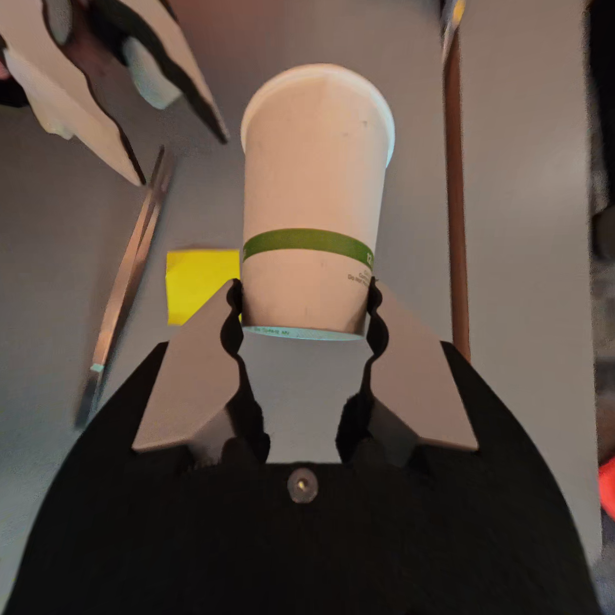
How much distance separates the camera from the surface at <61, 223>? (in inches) That's 10.6 inches.
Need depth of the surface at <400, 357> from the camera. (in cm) 8.4 centimeters or so.
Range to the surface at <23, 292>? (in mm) About 266 millimeters from the camera.
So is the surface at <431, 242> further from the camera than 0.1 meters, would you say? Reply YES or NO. YES
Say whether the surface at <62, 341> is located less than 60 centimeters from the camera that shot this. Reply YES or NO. YES
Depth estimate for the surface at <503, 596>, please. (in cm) It's about 3.8 centimeters away.
